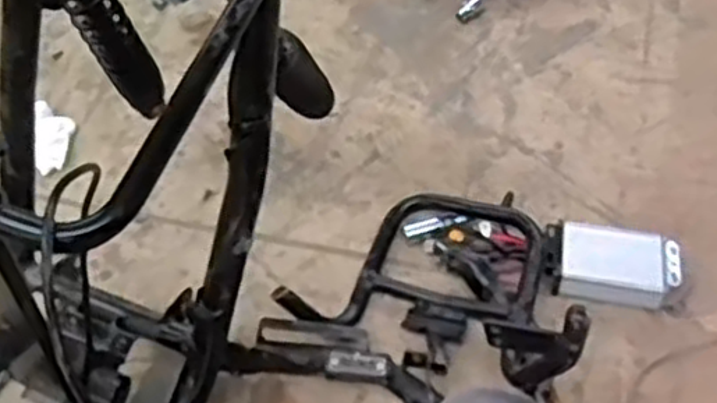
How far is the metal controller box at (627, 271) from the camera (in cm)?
89.2
